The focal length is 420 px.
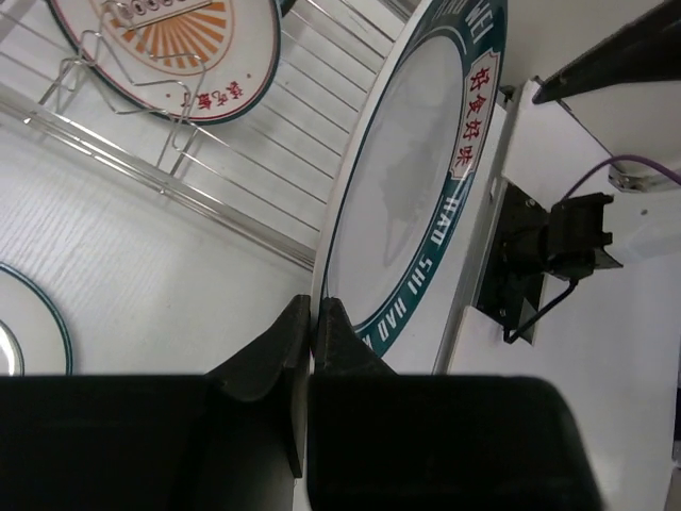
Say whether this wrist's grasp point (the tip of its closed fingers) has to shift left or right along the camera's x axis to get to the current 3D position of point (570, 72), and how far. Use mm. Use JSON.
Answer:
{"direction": "right", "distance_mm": 78}

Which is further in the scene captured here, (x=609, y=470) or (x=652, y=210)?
(x=609, y=470)

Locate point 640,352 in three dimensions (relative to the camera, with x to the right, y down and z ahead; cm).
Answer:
(51.4, 15.6, 69.0)

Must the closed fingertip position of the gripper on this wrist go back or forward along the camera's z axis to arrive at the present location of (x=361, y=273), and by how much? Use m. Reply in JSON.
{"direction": "forward", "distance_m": 0.061}

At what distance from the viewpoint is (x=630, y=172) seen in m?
0.739

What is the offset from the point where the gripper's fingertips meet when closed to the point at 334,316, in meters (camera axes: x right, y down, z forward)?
(0.006, -0.001, -0.030)

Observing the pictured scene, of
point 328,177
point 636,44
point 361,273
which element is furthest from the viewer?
point 328,177

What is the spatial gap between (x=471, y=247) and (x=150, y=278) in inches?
15.37

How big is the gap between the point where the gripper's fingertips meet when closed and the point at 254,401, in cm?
9.5

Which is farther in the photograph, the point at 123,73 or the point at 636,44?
the point at 123,73

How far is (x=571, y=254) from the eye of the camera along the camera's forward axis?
1.516 feet

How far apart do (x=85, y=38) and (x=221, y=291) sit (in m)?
0.234

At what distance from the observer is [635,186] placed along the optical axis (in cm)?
72.9

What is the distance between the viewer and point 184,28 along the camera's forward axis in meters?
0.320

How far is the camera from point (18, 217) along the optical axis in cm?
32.5

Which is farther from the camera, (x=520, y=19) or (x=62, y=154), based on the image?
(x=520, y=19)

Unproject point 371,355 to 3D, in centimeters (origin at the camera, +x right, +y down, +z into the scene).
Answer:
(0.9, 2.1, 9.2)

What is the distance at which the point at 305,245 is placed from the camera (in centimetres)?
43.6

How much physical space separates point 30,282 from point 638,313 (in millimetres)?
855

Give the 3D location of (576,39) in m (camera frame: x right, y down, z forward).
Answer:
(0.346, -0.312, 0.586)

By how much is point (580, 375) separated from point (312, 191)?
1.588ft

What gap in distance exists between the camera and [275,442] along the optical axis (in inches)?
2.77

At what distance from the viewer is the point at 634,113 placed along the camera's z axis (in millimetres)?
654

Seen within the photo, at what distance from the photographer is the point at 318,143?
46.2cm

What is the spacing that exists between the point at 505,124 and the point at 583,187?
18.5cm

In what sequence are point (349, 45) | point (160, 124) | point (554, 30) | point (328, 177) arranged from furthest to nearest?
point (554, 30)
point (349, 45)
point (328, 177)
point (160, 124)

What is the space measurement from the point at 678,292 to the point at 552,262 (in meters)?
0.499
